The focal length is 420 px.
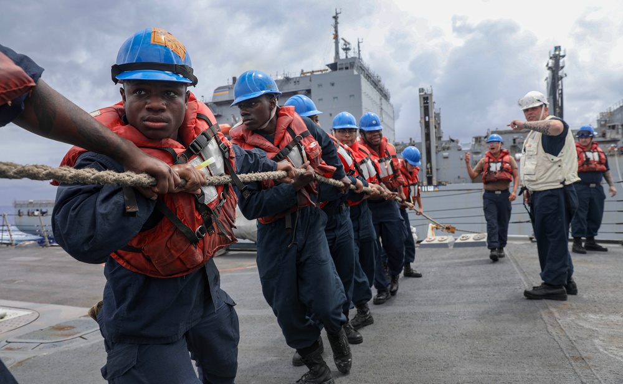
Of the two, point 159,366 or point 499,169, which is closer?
point 159,366

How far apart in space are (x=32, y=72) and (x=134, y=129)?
1.66 ft

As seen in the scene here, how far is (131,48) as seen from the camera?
155cm

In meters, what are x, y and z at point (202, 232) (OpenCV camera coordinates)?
(-0.41, 0.16, 1.59)

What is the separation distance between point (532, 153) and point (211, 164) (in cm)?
408

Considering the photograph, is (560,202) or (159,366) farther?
(560,202)

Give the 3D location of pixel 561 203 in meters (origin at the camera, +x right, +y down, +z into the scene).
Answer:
(2.62, 0.12, 4.39)

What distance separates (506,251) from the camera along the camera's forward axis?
25.4ft

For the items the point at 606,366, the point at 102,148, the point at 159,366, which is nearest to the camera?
the point at 102,148

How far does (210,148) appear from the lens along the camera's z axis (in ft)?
5.78

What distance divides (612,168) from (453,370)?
25.2 m

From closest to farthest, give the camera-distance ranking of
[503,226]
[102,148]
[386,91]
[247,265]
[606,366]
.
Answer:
[102,148]
[606,366]
[503,226]
[247,265]
[386,91]

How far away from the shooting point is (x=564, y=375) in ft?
8.68

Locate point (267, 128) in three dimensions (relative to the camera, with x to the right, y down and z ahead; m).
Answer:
(-0.32, -0.46, 3.06)

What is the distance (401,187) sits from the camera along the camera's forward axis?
6023mm

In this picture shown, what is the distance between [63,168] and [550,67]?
110 feet

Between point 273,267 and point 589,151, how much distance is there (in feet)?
24.0

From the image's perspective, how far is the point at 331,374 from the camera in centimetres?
299

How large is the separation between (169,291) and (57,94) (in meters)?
0.81

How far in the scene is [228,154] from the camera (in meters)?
1.88

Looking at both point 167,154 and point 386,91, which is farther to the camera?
point 386,91

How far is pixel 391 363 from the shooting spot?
3.11 m

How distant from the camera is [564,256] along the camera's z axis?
4.36 metres
